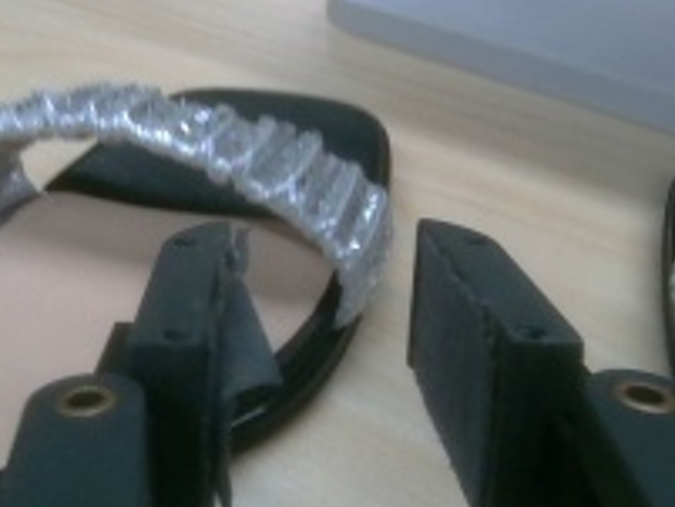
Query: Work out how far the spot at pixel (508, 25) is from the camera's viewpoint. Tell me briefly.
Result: Approximately 25.1 centimetres.
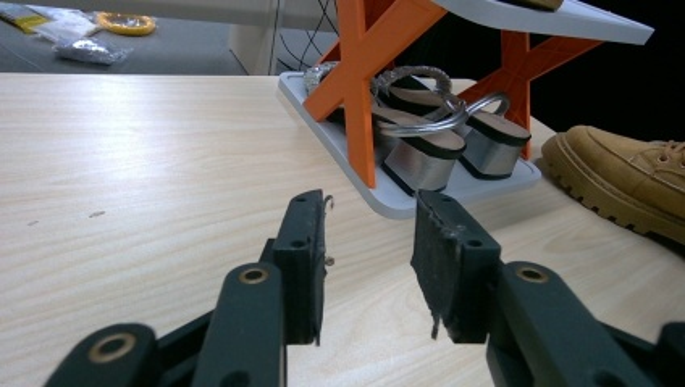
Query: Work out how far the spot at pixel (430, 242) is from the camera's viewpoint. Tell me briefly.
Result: Approximately 9.4 centimetres.
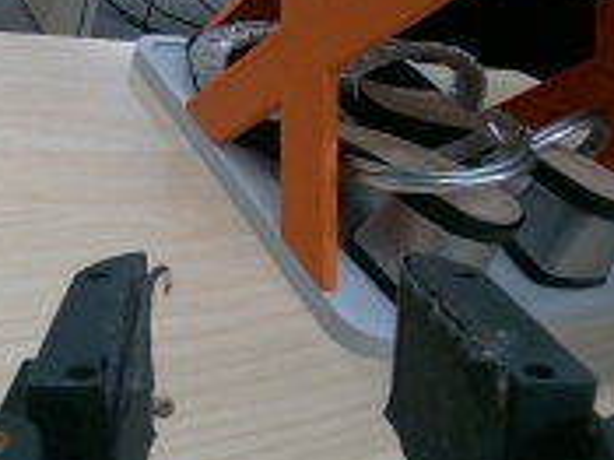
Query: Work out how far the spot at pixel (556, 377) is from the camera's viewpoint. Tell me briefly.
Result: Approximately 7.6 centimetres.
